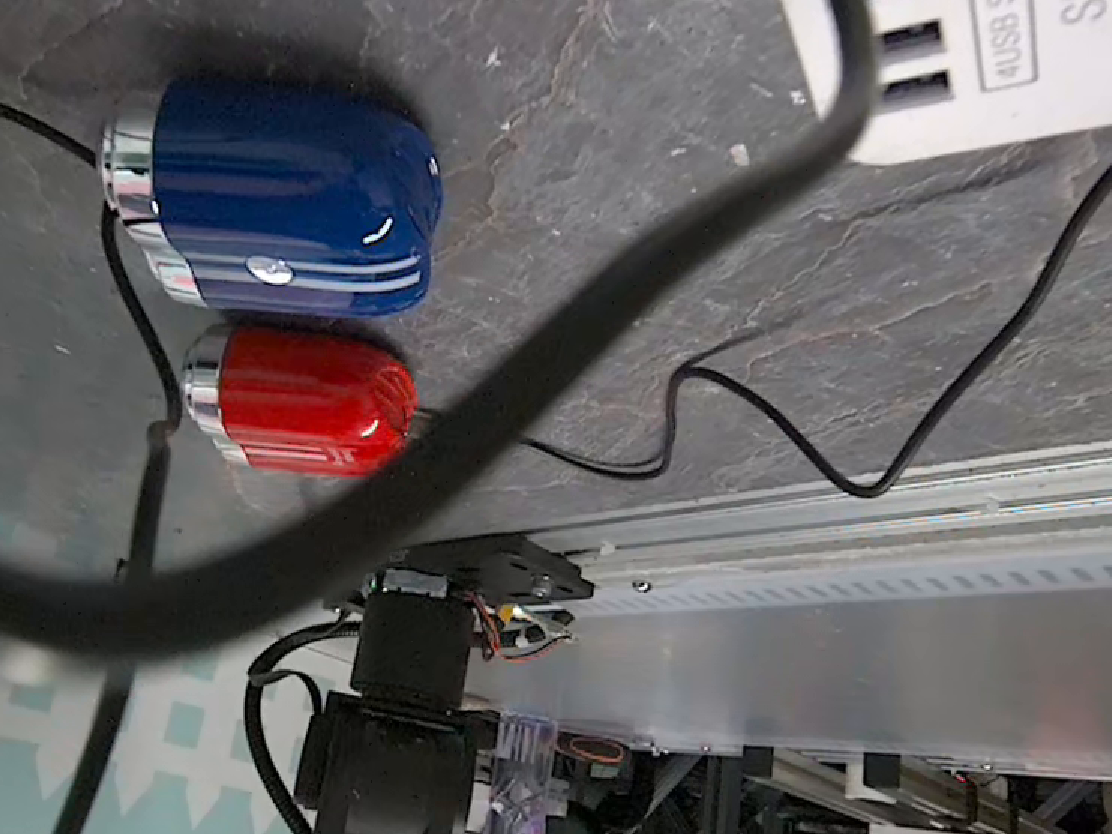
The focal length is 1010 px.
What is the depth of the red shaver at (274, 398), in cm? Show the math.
True size ≈ 7.3 cm
Edges: (184, 392), (417, 409)
Size in pixels = √((417 − 184)² + (409 − 392)²) = 234 px
Distance = focal length × true size ÷ size in pixels = 1010 × 7.3 ÷ 234 = 31.5 cm
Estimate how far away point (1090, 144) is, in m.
0.195
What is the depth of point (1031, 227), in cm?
21.9
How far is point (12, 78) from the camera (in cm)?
23.4
